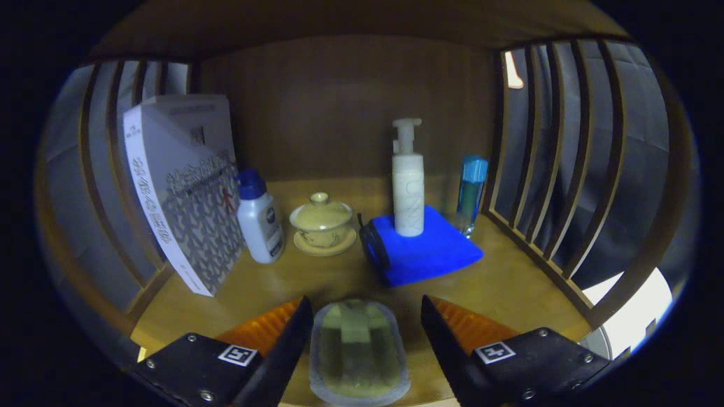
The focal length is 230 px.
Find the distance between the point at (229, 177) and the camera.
~27.8 centimetres
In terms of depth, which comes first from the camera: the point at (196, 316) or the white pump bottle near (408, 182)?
The point at (196, 316)
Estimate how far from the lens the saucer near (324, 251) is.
~28.7 centimetres
